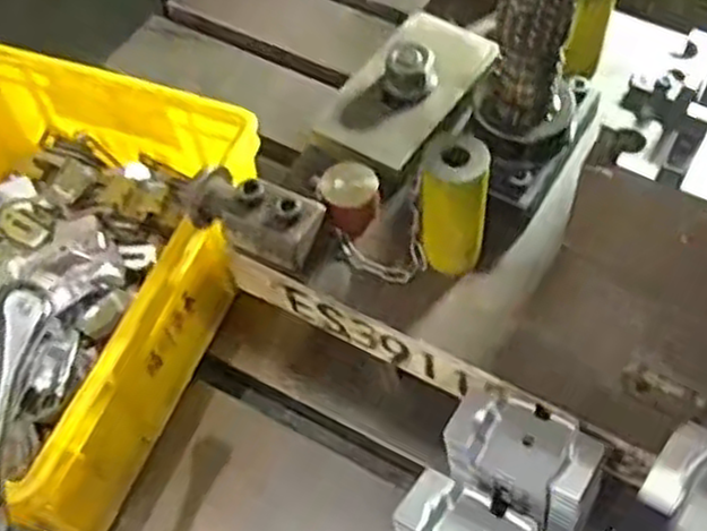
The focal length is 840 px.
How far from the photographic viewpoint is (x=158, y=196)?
0.743m

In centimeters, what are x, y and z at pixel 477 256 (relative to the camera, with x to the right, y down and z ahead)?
(8.6, -0.5, 56.8)

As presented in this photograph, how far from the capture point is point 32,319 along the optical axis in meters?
0.442

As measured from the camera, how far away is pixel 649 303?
1.764ft

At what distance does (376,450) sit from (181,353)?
169 mm

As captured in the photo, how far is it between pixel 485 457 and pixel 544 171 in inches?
8.46

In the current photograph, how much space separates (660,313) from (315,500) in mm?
288

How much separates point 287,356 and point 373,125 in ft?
0.656

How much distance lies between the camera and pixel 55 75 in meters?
0.709

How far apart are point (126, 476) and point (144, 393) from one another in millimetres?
63

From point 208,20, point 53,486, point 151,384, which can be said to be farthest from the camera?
point 208,20

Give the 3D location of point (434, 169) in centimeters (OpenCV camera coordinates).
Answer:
(5.0, -5.6, 50.5)

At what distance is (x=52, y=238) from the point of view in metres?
0.706

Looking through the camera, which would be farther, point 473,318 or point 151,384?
point 151,384

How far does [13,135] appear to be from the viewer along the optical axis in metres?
0.821

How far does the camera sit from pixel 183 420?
661 mm

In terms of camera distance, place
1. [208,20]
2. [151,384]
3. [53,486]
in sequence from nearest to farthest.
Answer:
[53,486] < [151,384] < [208,20]

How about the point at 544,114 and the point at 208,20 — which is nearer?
the point at 544,114

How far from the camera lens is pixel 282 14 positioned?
0.937m

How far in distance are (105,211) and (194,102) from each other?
12.9 centimetres

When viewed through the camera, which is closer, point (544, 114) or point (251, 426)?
point (544, 114)

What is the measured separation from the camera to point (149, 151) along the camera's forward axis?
0.767 meters

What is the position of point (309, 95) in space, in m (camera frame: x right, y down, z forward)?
(-0.041, -0.165, 0.854)
